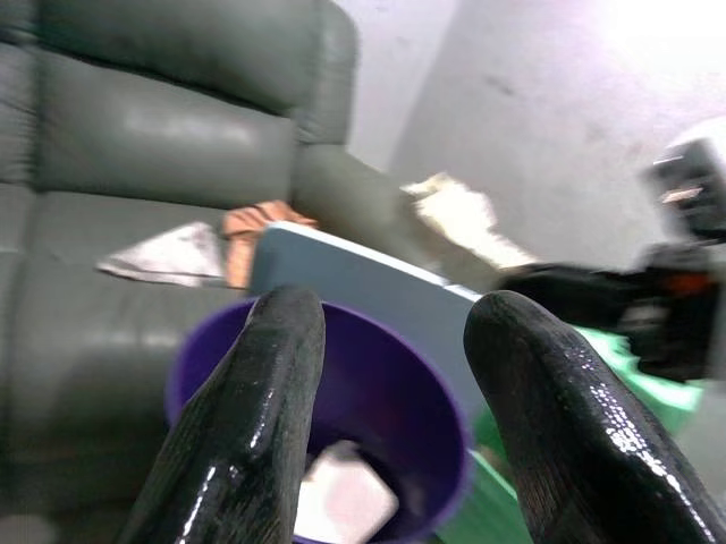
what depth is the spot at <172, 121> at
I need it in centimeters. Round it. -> That's 94 centimeters.
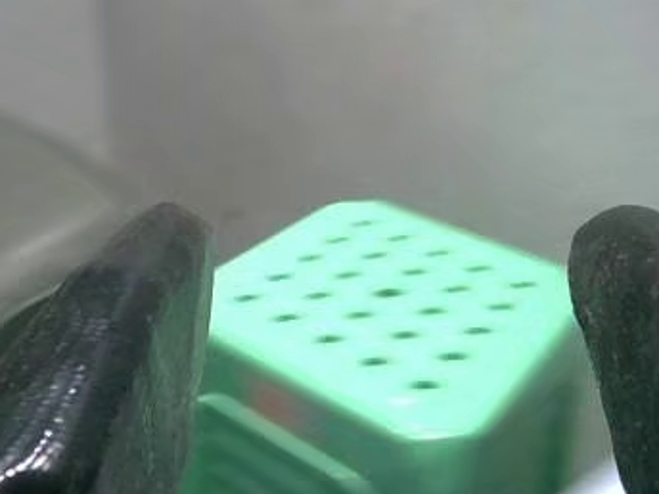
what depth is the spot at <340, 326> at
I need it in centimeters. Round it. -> That's 57 centimeters.
